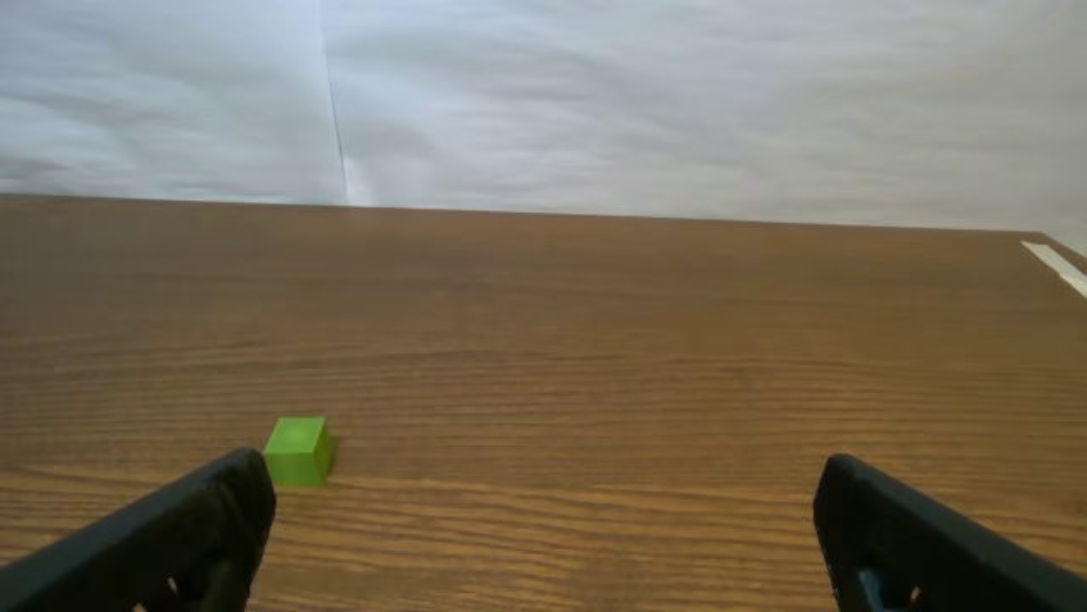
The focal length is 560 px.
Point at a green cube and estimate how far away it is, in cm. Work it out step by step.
Location: (299, 447)
Edge pixels: (297, 419), (297, 485)
Size in pixels = 485 − 419 = 66 px
True size ≈ 3.6 cm
Distance = focal length × true size / size in pixels = 560 × 3.6 / 66 = 30.5 cm
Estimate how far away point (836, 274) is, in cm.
53.2
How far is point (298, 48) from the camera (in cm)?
55.2
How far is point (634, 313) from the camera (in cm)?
46.4
